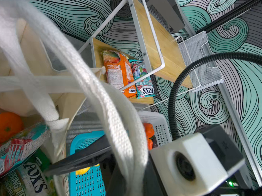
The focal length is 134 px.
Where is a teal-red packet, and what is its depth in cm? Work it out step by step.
Location: (14, 150)
Opposite edges: (7, 142), (21, 163)
Span in pixels = √((21 − 7)² + (163 − 142)²) = 25 px
Actual span ≈ 3.8 cm
Distance = focal length × actual span / span in pixels = 134 × 3.8 / 25 = 20.4 cm
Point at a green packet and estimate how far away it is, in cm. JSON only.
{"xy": [32, 181], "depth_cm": 21.7}
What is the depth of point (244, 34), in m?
0.662
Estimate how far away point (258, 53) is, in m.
0.621
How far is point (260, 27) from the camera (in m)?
0.629
